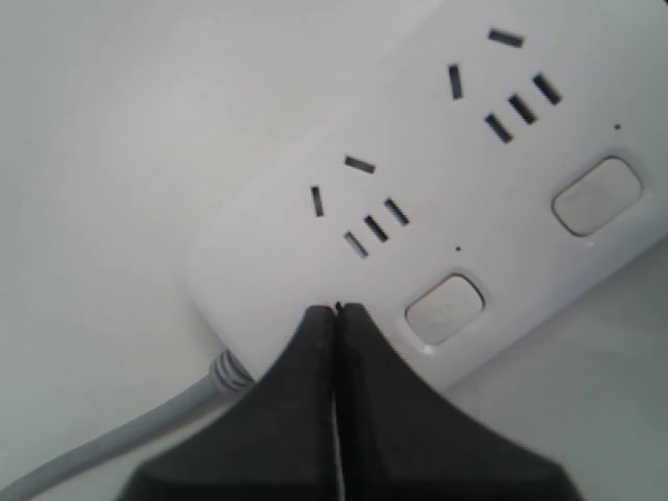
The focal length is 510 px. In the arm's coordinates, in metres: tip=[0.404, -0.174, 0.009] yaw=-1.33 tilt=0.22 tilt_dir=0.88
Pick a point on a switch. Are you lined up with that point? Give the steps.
Switch: pixel (453, 303)
Going straight down, the gripper lands at: (351, 320)
Gap right in the picture ≈ 0.025 m
Gap up in the picture ≈ 0.015 m
Picture right, in the arm's axes = (cos(yaw), sin(yaw)) = (cos(-1.33), sin(-1.33)) = (0.238, -0.971)
Picture up, in the arm's axes = (-sin(yaw), cos(yaw)) = (0.971, 0.238)
Move = gap right * picture right + gap up * picture up = 0.025 * (0.238, -0.971) + 0.015 * (0.971, 0.238) = (0.021, -0.021) m
Goal = tip + move = (0.404, -0.174) + (0.021, -0.021) = (0.425, -0.195) m
Distance to move = sqrt(0.021^2 + (-0.021)^2) = 0.030 m
Lined up (within 0.02 m)? 0.030 >= 0.02, so no
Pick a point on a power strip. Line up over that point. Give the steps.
Power strip: pixel (491, 176)
Going straight down, the gripper lands at: (351, 320)
Gap right in the picture ≈ 0.031 m
Gap up in the picture ≈ 0.044 m
Picture right, in the arm's axes = (cos(yaw), sin(yaw)) = (cos(-1.33), sin(-1.33)) = (0.238, -0.971)
Picture up, in the arm's axes = (-sin(yaw), cos(yaw)) = (0.971, 0.238)
Move = gap right * picture right + gap up * picture up = 0.031 * (0.238, -0.971) + 0.044 * (0.971, 0.238) = (0.050, -0.020) m
Goal = tip + move = (0.404, -0.174) + (0.050, -0.020) = (0.454, -0.194) m
Distance to move = sqrt(0.050^2 + (-0.020)^2) = 0.054 m
Lined up before the move (within 0.02 m)? 0.054 >= 0.02, so no
